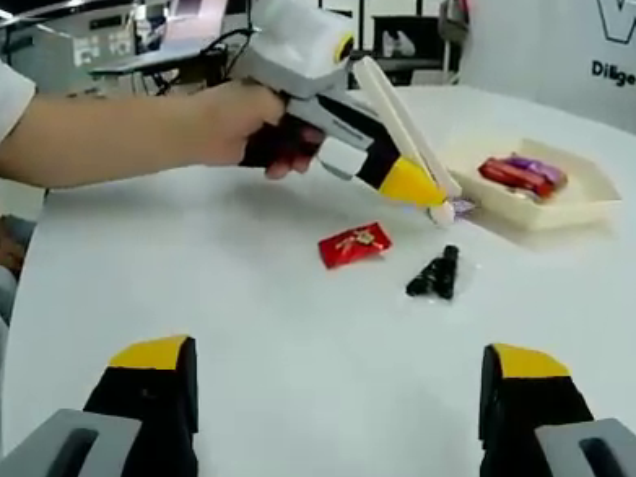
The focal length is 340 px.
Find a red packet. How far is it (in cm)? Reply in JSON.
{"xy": [350, 246], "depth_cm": 22.8}
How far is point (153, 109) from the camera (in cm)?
24.7
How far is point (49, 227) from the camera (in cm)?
24.8
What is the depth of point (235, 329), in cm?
16.9
